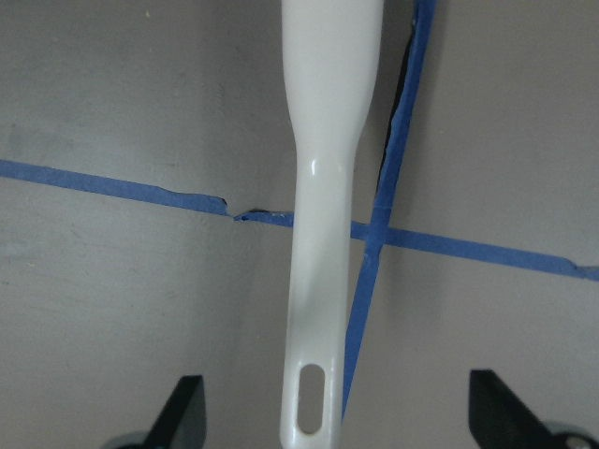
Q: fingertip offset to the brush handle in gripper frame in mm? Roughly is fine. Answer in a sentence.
Seen from the gripper's frame, the fingertips reach the brush handle by moving 1 millimetre to the left, 128 millimetres up and 17 millimetres forward.
